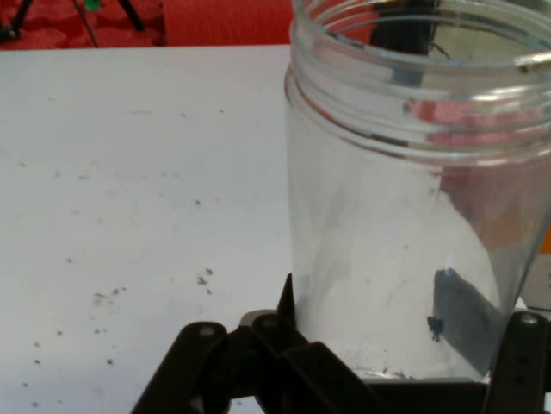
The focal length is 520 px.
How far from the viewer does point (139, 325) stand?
36.3 centimetres

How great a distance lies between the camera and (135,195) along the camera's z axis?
471 mm

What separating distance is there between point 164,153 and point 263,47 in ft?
0.88

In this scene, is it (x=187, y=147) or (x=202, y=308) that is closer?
(x=202, y=308)

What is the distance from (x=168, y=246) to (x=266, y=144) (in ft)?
0.55

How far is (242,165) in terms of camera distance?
20.00 inches

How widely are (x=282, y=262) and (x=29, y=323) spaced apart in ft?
0.61

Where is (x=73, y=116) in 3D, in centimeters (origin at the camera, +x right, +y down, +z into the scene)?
(-21.9, -9.8, 56.9)

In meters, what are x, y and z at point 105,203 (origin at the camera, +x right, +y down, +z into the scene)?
(-0.150, -0.003, 0.461)

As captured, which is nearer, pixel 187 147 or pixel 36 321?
pixel 36 321

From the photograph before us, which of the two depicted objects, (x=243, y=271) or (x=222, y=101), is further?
(x=222, y=101)

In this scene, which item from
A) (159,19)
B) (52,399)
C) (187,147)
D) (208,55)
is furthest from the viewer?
(159,19)

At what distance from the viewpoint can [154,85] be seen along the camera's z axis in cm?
62.6

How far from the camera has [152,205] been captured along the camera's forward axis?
460 mm

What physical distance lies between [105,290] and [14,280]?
0.07m

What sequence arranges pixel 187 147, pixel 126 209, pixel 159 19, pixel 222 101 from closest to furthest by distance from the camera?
pixel 126 209 → pixel 187 147 → pixel 222 101 → pixel 159 19

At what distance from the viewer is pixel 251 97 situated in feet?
2.00

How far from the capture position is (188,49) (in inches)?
27.71

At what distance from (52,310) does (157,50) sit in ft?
1.42

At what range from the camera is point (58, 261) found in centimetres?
40.8

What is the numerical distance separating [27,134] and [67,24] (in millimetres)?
451

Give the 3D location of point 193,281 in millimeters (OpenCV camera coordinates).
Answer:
(-62, 56, 394)

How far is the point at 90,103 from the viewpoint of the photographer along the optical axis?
59.1 centimetres
